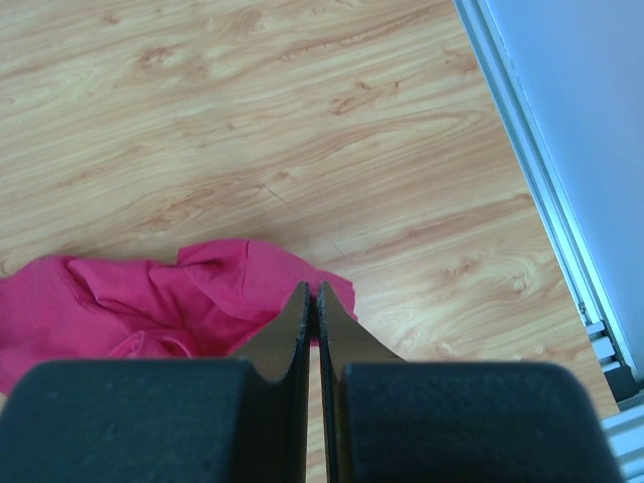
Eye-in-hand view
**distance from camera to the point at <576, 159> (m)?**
approx. 0.451 m

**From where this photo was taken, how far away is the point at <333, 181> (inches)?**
approx. 17.4 in

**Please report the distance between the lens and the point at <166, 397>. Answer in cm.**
approx. 3.2 cm

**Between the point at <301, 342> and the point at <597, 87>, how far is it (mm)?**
approx. 454 mm

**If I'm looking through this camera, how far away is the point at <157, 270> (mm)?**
approx. 376 mm

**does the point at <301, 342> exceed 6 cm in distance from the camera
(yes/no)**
yes

